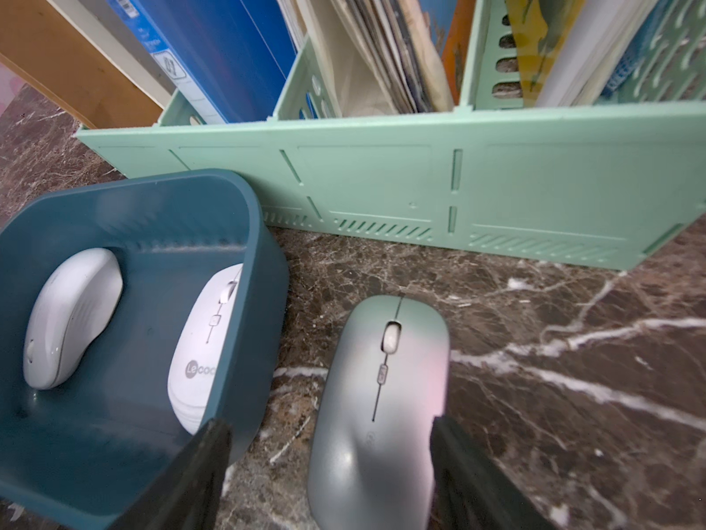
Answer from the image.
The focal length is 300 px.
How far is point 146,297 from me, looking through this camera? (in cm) 22.7 cm
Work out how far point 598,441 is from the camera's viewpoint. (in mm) 137 mm
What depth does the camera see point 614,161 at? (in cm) 10.8 cm
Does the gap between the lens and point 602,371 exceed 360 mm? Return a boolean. false
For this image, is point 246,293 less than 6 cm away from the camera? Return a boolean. false
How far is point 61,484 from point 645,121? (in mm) 260 mm
